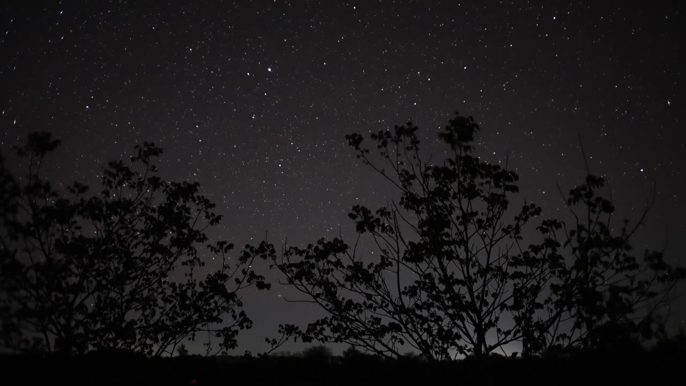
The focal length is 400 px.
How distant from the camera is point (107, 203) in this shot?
27.3 ft

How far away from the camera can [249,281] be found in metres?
9.79

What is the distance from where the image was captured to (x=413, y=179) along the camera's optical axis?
25.8ft

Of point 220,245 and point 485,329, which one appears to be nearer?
point 485,329

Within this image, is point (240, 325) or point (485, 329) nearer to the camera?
point (485, 329)

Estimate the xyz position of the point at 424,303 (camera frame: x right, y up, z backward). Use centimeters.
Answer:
(161, -217, -780)

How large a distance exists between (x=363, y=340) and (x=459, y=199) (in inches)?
134

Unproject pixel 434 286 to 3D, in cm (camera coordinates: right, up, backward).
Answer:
(174, -178, -752)

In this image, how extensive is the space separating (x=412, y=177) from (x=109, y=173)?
21.8 feet

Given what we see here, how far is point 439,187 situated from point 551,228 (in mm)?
2315

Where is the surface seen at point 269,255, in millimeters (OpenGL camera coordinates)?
(-1706, -1469, -9227)

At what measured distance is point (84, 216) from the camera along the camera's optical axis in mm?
7891

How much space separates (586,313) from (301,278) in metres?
5.35

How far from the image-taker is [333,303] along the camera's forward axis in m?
8.32

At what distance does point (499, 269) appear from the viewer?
288 inches

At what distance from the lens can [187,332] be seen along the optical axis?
29.6 ft

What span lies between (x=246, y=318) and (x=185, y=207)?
3.10 meters

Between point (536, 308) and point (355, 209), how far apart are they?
392 centimetres

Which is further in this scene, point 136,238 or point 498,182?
point 136,238

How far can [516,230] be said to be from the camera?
25.3ft

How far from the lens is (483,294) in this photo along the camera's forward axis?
22.9 ft
